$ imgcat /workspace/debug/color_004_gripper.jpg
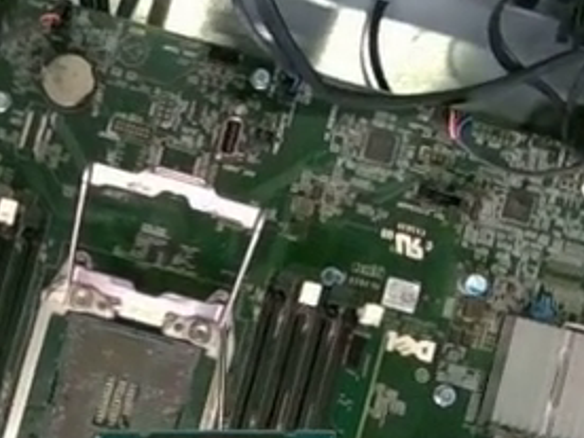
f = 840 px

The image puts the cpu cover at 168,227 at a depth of 32 centimetres.
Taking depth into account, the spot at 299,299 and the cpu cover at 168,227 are 6 centimetres apart.
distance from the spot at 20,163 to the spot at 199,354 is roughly 10 centimetres
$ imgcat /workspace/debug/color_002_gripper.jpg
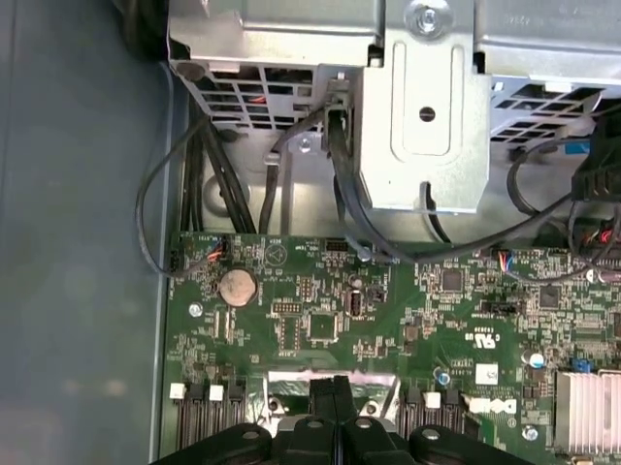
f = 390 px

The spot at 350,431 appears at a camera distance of 10 centimetres.
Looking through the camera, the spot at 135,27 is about 15 centimetres away.
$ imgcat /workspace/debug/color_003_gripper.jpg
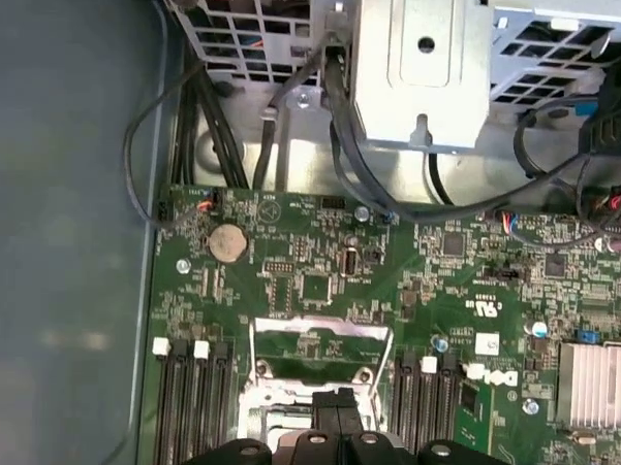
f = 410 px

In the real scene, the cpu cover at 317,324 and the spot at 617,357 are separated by 16 centimetres, point to point.
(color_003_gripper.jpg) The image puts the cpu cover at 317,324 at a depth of 22 centimetres.
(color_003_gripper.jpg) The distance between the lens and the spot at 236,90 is 24 centimetres.
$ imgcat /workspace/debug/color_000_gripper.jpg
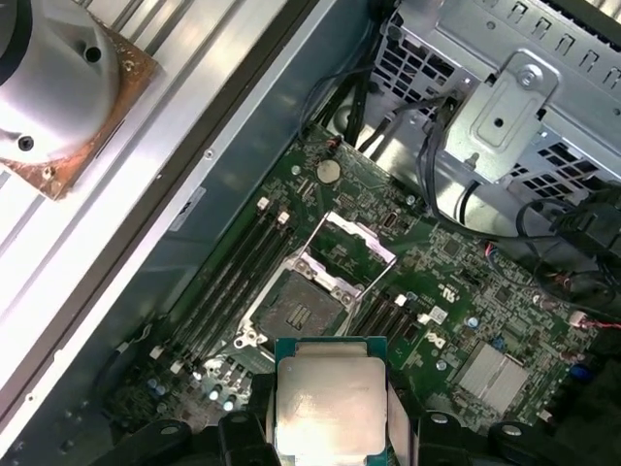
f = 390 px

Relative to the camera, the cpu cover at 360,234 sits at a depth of 32 centimetres.
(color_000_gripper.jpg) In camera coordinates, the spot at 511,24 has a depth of 25 centimetres.
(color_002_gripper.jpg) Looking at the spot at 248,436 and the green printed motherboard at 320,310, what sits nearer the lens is the spot at 248,436.
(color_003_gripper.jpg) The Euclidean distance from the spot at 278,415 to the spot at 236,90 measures 18 centimetres.
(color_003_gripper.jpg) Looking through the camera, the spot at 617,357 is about 22 centimetres away.
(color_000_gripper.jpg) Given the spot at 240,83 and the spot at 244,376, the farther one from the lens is the spot at 244,376.
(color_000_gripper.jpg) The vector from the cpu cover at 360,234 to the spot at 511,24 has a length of 18 centimetres.
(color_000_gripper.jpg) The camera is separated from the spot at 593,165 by 25 centimetres.
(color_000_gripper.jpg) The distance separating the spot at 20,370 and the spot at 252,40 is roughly 32 centimetres.
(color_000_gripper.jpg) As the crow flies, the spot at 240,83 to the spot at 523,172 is 25 centimetres.
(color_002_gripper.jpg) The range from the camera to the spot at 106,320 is 15 centimetres.
